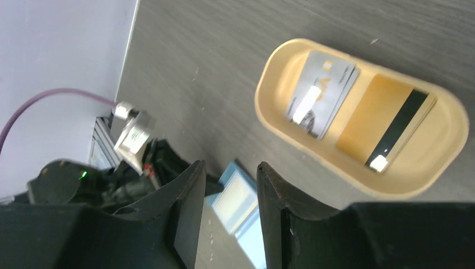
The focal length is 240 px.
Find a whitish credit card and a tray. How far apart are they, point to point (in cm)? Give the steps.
Whitish credit card: pixel (327, 70), depth: about 26.3 cm
Tray: pixel (431, 149), depth: about 21.7 cm
Difference across the image: about 11.4 cm
Depth difference = 26.3 - 21.7 = 4.6 cm
Total distance = sqrt(difference across the image^2 + depth difference^2) = sqrt(11.4^2 + 4.6^2) = 12.3 cm
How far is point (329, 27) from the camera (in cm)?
26.8
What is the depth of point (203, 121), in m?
0.42
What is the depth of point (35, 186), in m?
0.28
